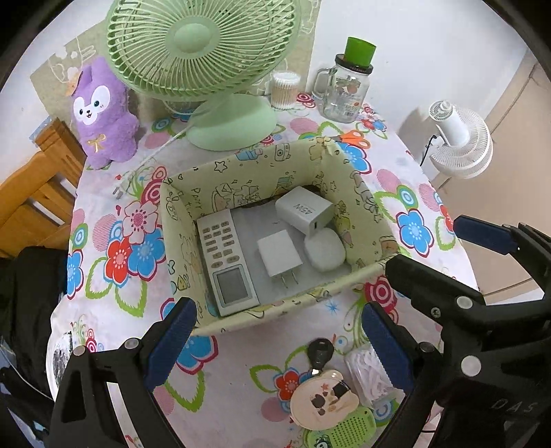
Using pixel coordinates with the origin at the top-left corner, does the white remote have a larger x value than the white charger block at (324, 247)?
No
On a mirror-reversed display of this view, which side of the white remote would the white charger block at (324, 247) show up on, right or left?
Left
